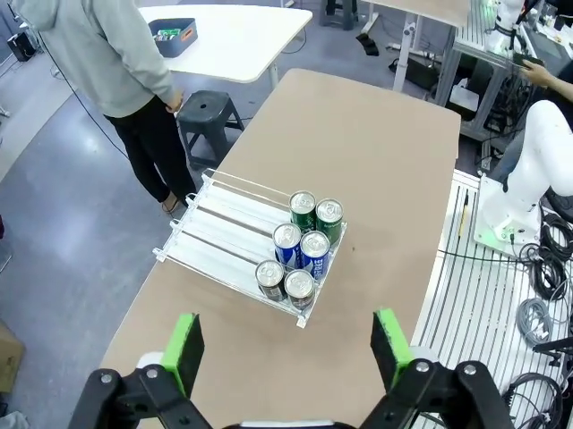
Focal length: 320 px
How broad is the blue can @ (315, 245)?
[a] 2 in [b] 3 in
[a] 2 in
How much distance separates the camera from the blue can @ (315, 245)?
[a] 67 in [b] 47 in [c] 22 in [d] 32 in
[c] 22 in
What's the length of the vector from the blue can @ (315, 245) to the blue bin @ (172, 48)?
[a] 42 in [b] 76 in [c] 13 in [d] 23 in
[a] 42 in
